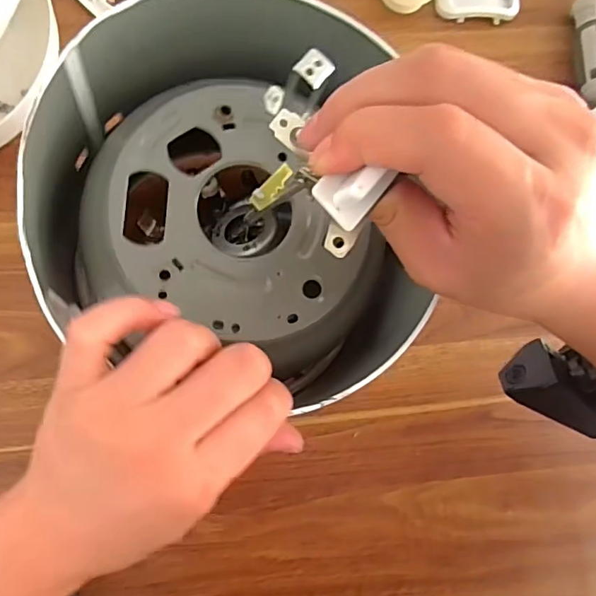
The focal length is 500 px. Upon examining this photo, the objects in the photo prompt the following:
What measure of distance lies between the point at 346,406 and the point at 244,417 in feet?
0.651

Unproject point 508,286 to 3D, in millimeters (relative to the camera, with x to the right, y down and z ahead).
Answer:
(77, -3, 200)

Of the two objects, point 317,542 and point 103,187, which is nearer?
point 103,187

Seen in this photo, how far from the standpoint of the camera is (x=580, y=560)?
0.392 metres

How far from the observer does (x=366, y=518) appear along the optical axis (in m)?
0.362

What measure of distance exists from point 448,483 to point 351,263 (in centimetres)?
21.4

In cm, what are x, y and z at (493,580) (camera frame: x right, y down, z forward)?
(14.4, 21.1, 36.9)

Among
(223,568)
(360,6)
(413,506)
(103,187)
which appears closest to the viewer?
(103,187)

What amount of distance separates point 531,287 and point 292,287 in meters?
0.107

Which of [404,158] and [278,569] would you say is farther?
[278,569]

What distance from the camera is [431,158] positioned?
159 mm

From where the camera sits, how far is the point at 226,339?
9.56 inches

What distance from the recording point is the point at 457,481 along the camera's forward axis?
0.381 m

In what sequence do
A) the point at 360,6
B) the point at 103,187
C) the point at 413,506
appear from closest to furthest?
the point at 103,187
the point at 413,506
the point at 360,6

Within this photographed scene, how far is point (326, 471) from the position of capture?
1.195 ft

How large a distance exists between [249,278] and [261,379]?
0.070 metres

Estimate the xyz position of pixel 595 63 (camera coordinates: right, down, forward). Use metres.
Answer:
(0.241, -0.189, 0.474)

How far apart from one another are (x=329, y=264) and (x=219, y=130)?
0.291ft

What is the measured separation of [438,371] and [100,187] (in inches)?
11.07

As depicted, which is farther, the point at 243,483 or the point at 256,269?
the point at 243,483

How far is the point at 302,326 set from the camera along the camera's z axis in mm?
253

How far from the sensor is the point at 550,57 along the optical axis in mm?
499

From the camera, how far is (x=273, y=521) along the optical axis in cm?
35.0
